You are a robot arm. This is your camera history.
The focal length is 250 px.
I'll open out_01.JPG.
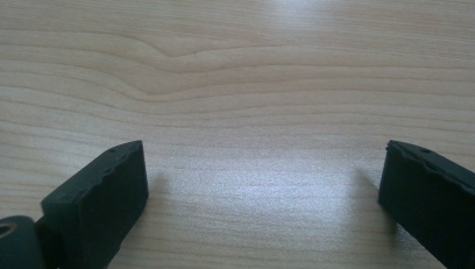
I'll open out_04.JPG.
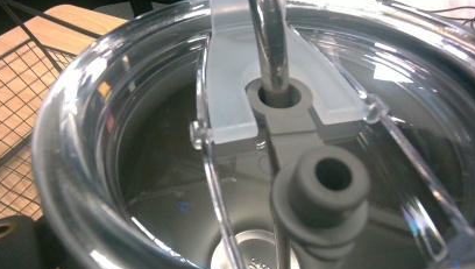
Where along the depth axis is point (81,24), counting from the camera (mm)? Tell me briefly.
It's roughly 418 millimeters from the lens.

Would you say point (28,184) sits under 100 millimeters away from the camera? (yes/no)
No

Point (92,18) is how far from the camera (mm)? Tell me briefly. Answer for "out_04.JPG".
Depth: 427 millimeters.

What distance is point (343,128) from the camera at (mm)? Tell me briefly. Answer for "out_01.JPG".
It's 111 millimeters away.

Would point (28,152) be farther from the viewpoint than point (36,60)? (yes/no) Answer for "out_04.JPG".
No

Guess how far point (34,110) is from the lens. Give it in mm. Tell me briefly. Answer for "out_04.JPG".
Roughly 298 millimeters from the viewpoint.

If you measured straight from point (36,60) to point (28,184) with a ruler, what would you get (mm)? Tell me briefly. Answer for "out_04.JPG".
I get 212 millimeters.

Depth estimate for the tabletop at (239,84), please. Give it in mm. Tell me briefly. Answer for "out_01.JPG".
123 millimeters.

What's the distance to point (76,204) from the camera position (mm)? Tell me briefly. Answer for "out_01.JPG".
Depth: 56 millimeters.

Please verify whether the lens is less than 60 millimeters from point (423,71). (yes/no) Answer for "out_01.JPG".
No

